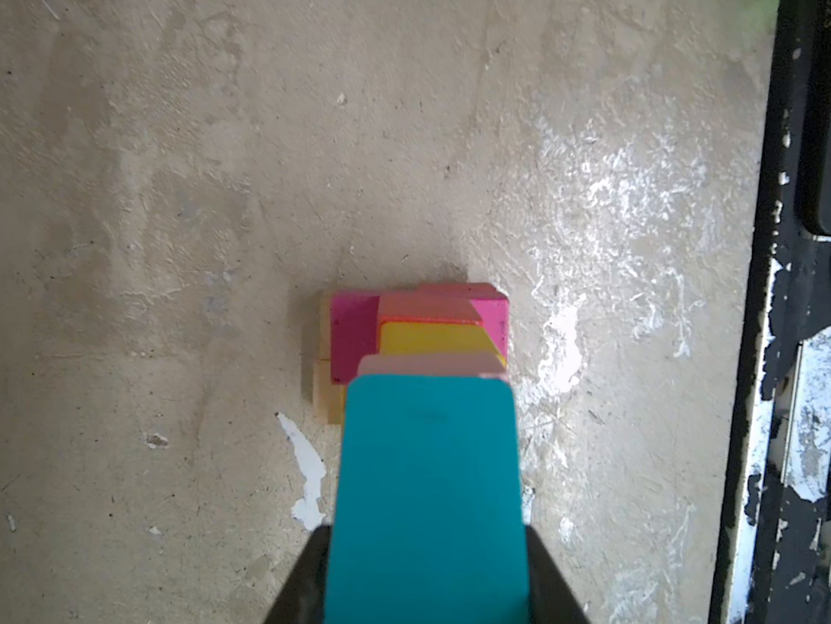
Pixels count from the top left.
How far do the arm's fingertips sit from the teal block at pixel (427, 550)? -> roughly 2.1 centimetres
